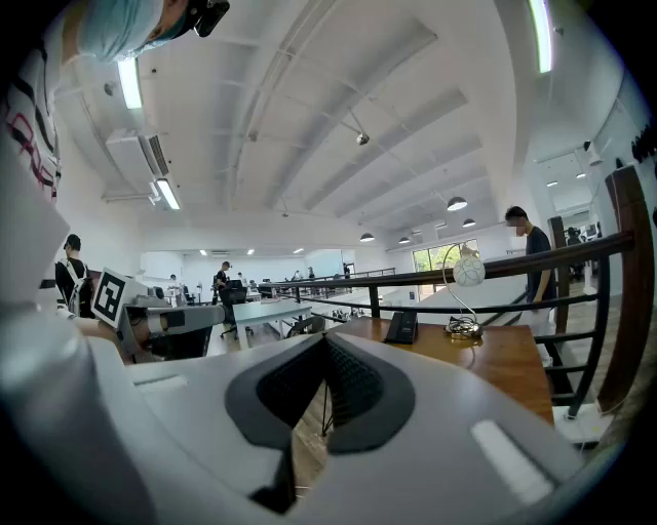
Relative to the camera, the telephone @ x=402, y=326 sits at a depth of 0.68 metres.
Relative to the camera, the spot at x=239, y=298 sits at a depth of 3.09 metres.
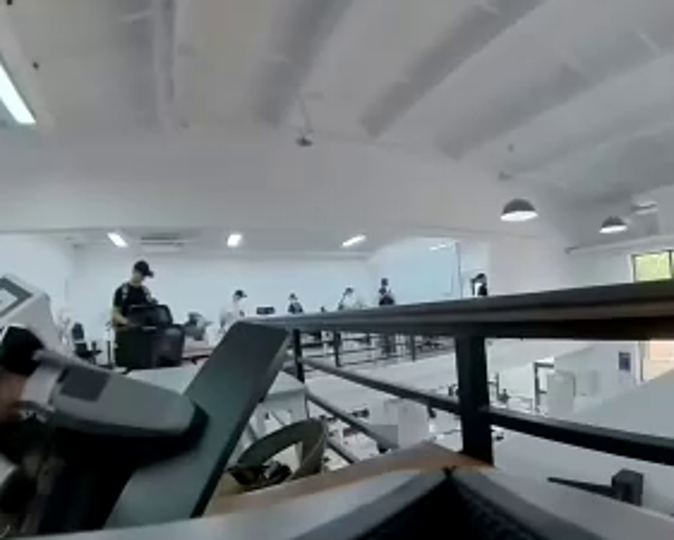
Relative to the camera, the held handset @ x=236, y=380 sits at a depth of 0.22 metres.
Relative to the camera, the spot at x=202, y=438 sits at a depth of 0.19 metres.
